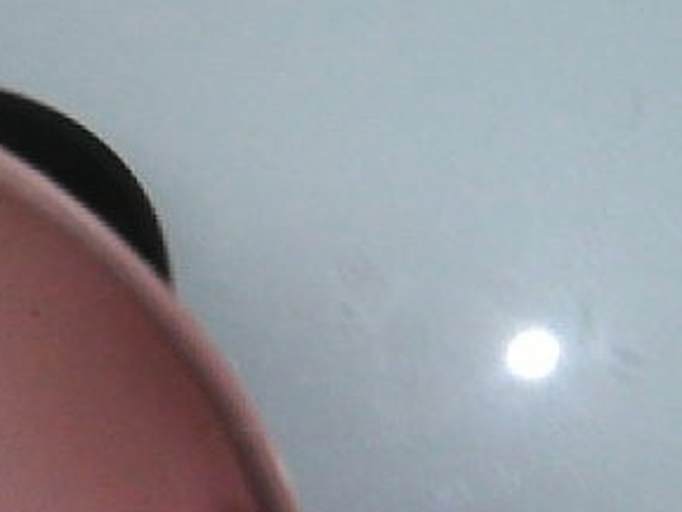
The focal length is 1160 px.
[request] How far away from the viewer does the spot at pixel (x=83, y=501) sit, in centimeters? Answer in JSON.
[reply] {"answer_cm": 13.5}
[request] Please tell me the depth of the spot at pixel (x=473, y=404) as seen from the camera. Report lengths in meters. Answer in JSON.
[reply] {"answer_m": 0.357}
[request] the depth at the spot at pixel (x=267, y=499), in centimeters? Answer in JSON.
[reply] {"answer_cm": 10.8}
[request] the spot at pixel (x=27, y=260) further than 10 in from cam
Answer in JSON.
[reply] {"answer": false}
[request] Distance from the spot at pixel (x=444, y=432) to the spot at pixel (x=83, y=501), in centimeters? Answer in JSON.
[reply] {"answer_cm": 22.6}
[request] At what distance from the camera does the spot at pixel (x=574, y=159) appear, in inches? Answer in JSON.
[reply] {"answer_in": 16.1}
